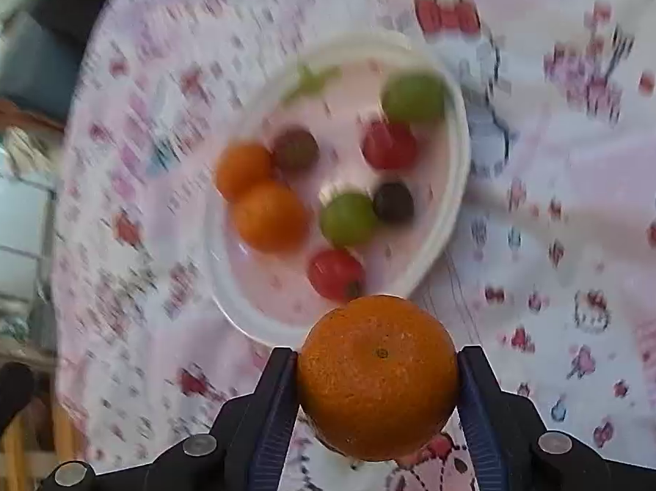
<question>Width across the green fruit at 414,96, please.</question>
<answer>33 mm</answer>
